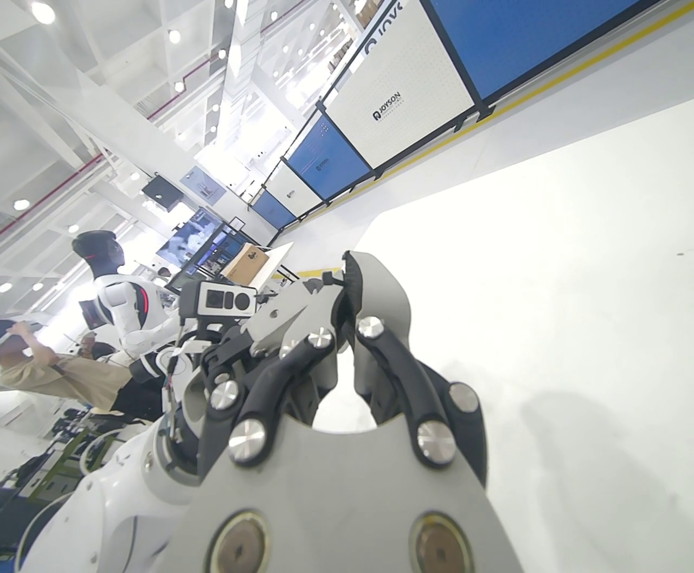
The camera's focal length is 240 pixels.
What's the camera depth reading for pixel (629, 524) in metres?
0.140

What distance is there between pixel (601, 37) and pixel (572, 443) in metres?
2.484

Check which of pixel (593, 81) and pixel (634, 381) is farther from the camera.
pixel (593, 81)

For the log: distance between pixel (629, 524) and pixel (593, 81) in metres?
2.171

What's the as-the-crow-flies distance from pixel (634, 381) to pixel (109, 263) in metres?
1.766

From the camera's point of view, is pixel (109, 263) or pixel (384, 63) farther away?
pixel (384, 63)

Depth estimate for pixel (572, 443), please. [metres]
0.179

How far is pixel (601, 37) from where the picture was taken in metres?
1.523

